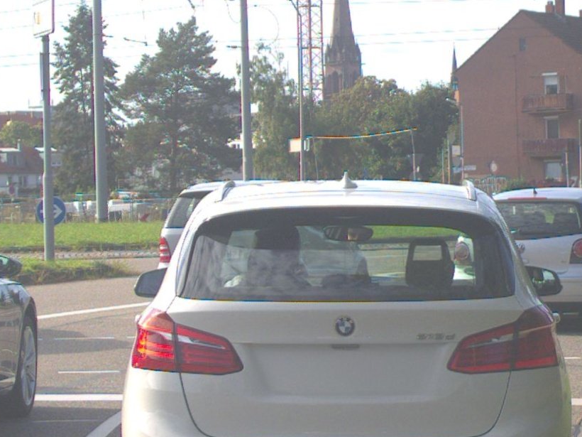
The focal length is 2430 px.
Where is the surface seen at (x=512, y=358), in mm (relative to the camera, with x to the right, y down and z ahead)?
(814, 510, 8929)

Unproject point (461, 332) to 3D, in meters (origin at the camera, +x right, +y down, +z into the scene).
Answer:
(0.63, 0.41, 8.92)

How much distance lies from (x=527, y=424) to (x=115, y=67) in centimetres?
6211

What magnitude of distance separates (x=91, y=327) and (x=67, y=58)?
1329 cm

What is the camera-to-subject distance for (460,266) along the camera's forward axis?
897cm

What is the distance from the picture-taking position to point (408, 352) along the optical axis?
8890mm

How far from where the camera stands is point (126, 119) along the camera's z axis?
70.9 meters

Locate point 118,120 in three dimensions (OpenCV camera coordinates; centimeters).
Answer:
(-501, -282, 7069)

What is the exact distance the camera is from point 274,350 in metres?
8.91

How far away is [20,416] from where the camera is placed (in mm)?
15774

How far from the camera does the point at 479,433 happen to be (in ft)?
29.2

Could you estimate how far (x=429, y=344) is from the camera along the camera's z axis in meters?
8.90

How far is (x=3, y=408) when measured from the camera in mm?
15746

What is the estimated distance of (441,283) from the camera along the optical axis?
9.28 m
